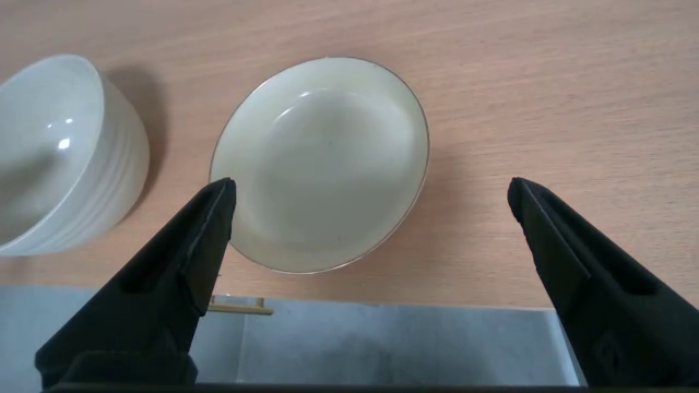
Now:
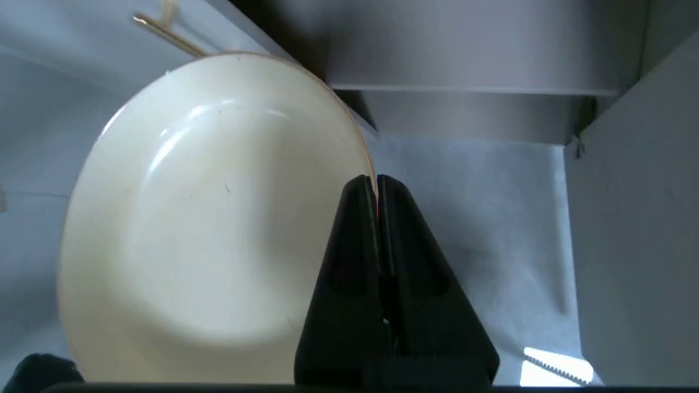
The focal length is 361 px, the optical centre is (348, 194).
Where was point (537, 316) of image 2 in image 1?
out of view
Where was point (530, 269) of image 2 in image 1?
out of view
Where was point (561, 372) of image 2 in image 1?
out of view
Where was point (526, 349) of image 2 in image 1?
out of view
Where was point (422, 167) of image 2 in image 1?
[423, 329]
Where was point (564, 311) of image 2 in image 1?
out of view
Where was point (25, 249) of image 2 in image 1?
out of view
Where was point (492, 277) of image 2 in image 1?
out of view
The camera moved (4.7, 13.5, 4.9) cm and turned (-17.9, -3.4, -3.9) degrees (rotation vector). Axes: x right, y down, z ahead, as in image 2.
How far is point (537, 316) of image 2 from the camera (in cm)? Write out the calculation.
Match in image 1: out of view, so can't triangulate
Depth by eye ≈ 83.9 cm
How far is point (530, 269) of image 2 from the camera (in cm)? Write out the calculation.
Match in image 1: out of view, so can't triangulate
Depth by eye ≈ 84.5 cm
